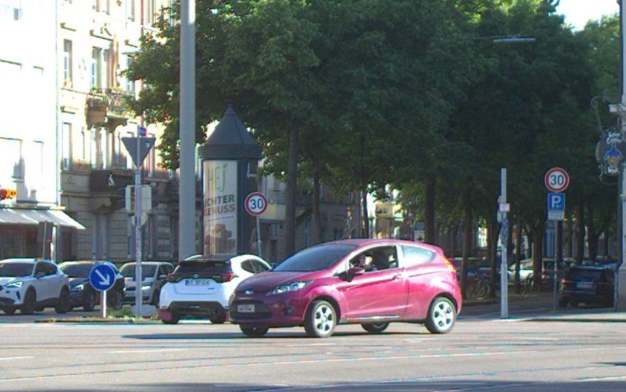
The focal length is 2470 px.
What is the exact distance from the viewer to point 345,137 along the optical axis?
74794mm

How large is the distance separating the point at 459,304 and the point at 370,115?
30.9 m

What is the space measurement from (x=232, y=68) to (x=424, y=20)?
6.29 meters

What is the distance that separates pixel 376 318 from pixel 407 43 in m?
33.2

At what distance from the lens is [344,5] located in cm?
6880

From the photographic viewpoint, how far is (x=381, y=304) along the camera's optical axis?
37.1 metres

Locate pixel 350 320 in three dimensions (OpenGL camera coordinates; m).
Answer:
(0.56, -1.82, -36.58)

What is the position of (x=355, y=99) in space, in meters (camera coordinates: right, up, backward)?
(1.29, 2.91, -76.08)

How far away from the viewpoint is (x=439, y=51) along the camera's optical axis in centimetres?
7123

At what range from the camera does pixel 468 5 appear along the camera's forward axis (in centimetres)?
6952

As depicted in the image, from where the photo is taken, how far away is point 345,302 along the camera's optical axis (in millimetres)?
36659

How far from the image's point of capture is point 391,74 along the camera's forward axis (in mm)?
68912

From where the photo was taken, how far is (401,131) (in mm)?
74864

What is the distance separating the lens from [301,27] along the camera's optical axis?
6769 centimetres

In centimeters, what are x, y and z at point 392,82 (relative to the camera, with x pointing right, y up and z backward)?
(220, 312, -6896)
